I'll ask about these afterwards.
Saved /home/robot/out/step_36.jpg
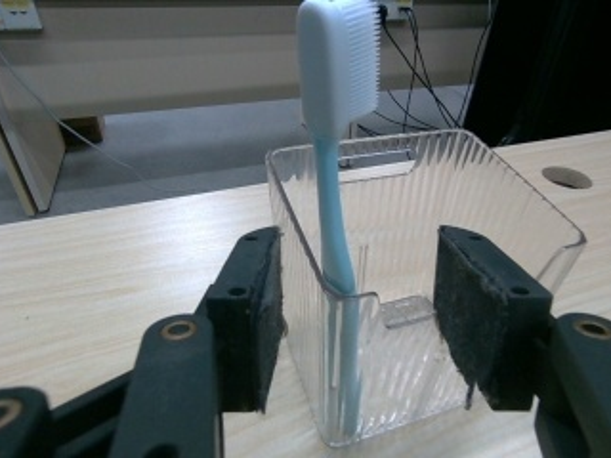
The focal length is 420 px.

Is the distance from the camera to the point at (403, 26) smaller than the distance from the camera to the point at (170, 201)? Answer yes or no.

no

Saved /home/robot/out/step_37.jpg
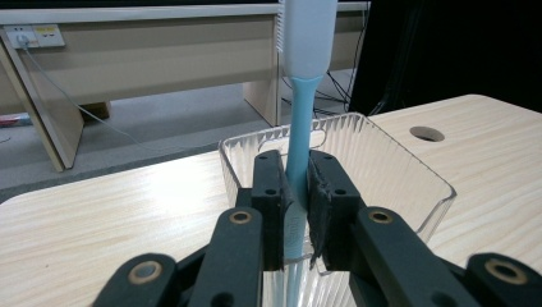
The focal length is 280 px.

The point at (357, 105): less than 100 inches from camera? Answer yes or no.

yes

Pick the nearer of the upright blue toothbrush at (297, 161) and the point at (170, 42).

the upright blue toothbrush at (297, 161)

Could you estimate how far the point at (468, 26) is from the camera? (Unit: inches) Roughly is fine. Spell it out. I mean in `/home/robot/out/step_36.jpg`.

sixty inches

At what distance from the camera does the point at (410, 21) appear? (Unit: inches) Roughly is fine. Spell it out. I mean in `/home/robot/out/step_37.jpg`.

forty-seven inches

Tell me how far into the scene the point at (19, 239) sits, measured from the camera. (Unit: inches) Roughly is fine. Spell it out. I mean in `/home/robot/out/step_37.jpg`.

ten inches

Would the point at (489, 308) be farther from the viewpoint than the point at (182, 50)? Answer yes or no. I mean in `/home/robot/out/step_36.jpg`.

no

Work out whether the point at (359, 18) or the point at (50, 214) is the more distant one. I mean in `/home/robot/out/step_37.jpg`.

the point at (359, 18)

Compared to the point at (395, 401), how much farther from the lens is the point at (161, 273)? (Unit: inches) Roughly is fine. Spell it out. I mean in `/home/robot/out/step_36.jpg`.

four inches

